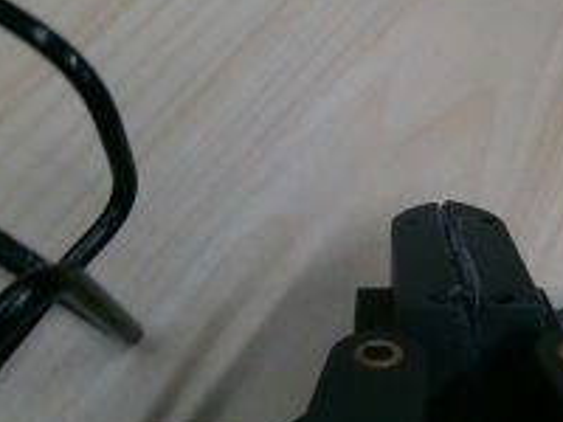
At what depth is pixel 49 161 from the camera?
133 millimetres

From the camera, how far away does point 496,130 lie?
5.19 inches

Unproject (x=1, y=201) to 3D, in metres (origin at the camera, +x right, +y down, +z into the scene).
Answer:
(-0.054, -0.002, 0.130)

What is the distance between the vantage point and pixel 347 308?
11.8cm

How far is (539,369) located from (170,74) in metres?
0.10

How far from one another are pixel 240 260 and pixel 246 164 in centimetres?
2.1

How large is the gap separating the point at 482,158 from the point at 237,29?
0.208ft

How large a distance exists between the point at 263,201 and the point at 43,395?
0.172ft

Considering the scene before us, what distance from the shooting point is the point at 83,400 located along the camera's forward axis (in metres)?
0.11

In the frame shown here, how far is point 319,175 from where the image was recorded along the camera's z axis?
0.13 m

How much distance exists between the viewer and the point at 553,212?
0.12 metres

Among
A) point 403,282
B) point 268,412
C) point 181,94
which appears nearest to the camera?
point 403,282

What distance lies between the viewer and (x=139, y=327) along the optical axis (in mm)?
111

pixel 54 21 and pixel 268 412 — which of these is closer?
pixel 268 412

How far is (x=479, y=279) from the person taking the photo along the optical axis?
0.08 meters

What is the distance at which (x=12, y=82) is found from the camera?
0.463 ft

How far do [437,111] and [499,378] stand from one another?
0.245 feet

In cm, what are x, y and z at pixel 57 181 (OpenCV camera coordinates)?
(-4.4, -0.6, 13.1)

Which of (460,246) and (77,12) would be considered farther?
(77,12)

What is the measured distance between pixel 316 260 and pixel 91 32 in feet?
0.24

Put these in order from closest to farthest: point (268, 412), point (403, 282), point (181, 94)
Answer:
1. point (403, 282)
2. point (268, 412)
3. point (181, 94)

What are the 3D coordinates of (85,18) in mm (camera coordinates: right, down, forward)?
(-43, -43, 147)
